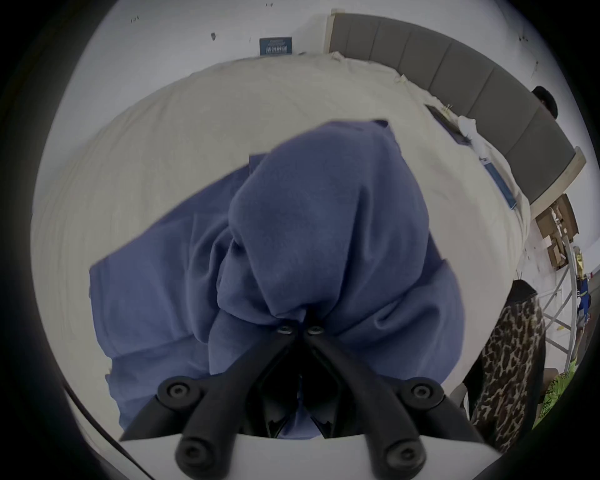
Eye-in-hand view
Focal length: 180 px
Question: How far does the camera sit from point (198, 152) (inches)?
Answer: 7.1 in

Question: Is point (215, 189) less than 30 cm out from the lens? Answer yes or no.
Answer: Yes

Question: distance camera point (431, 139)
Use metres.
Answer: 0.247 m

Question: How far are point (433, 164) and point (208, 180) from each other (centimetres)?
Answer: 31.5 cm

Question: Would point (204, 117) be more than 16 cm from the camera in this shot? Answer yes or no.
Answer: Yes

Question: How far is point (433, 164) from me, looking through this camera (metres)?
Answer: 0.212 m

